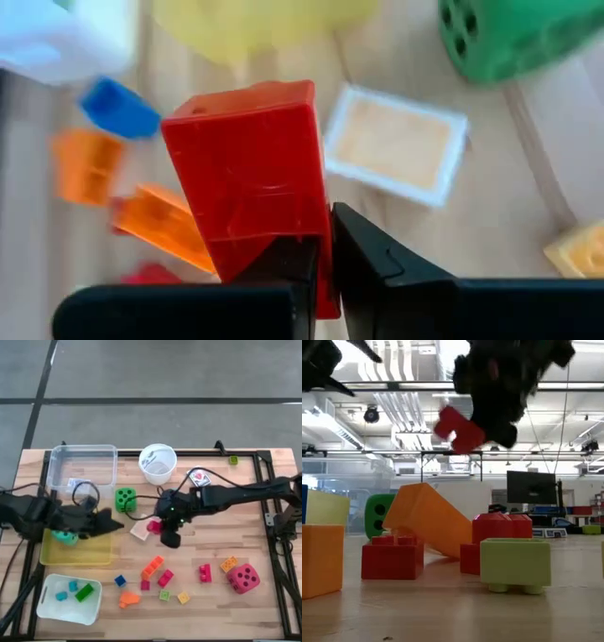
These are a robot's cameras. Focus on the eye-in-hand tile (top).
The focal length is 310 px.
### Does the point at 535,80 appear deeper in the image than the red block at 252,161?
Yes.

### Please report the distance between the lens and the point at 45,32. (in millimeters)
Around 247 mm.

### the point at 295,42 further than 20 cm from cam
Yes.

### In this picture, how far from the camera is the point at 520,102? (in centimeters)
Around 22.3 cm.

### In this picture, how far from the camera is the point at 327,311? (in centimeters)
Around 8.9 cm.

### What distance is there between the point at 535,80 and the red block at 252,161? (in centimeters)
Around 24.8 cm.

